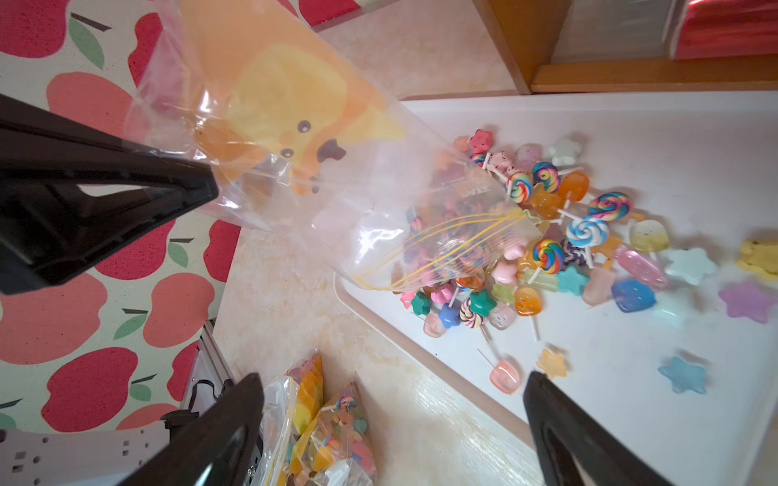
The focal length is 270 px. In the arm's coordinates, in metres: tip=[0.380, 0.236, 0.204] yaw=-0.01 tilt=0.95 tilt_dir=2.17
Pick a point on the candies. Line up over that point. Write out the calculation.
Candies: pixel (549, 258)
Going straight down, the gripper lands at: (525, 346)
Offset right in the image ≈ 0.029 m
Offset up in the image ≈ 0.066 m
Image right, in the arm's axes = (cos(yaw), sin(yaw)) = (cos(-0.01), sin(-0.01)) = (1.000, -0.010)
Image up, in the arm's axes = (-sin(yaw), cos(yaw)) = (0.010, 1.000)
Move = offset right * image right + offset up * image up = 0.029 * (1.000, -0.010) + 0.066 * (0.010, 1.000) = (0.030, 0.066) m
Target = tip + move = (0.380, 0.236) + (0.030, 0.066) = (0.410, 0.302) m
Distance to move = sqrt(0.030^2 + 0.066^2) = 0.072 m
Lined up before moving (within 0.02 m)? 0.072 >= 0.02, so no
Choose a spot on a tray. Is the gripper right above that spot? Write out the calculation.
Tray: pixel (673, 147)
Going straight down, the gripper lands at: (525, 346)
Offset right in the image ≈ 0.116 m
Offset up in the image ≈ 0.134 m
Image right, in the arm's axes = (cos(yaw), sin(yaw)) = (cos(-0.01), sin(-0.01)) = (1.000, -0.010)
Image up, in the arm's axes = (-sin(yaw), cos(yaw)) = (0.010, 1.000)
Move = offset right * image right + offset up * image up = 0.116 * (1.000, -0.010) + 0.134 * (0.010, 1.000) = (0.117, 0.133) m
Target = tip + move = (0.380, 0.236) + (0.117, 0.133) = (0.497, 0.369) m
Distance to move = sqrt(0.117^2 + 0.133^2) = 0.177 m
Lined up (within 0.02 m)? 0.177 >= 0.02, so no
